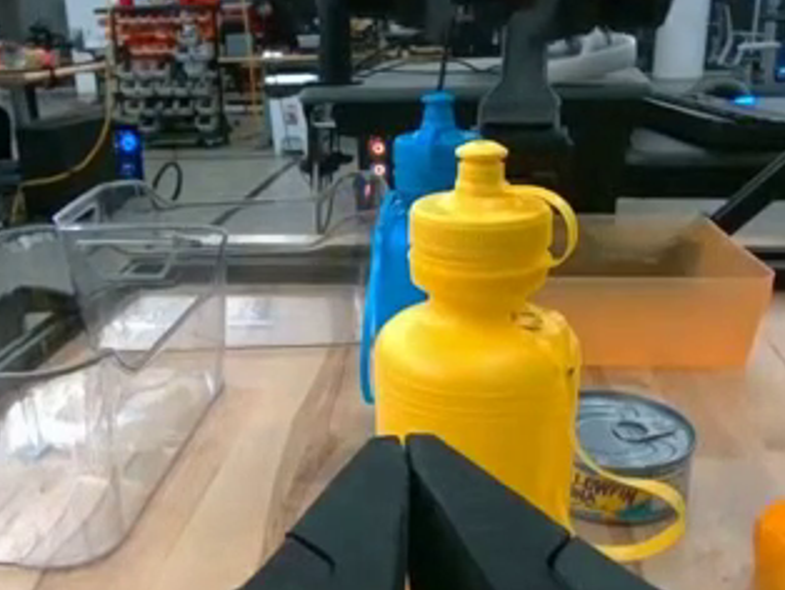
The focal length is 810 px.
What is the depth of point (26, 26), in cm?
498.7
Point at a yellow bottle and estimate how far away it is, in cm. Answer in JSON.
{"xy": [478, 353], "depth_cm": 26.0}
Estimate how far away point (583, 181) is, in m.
1.022
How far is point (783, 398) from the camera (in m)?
0.515
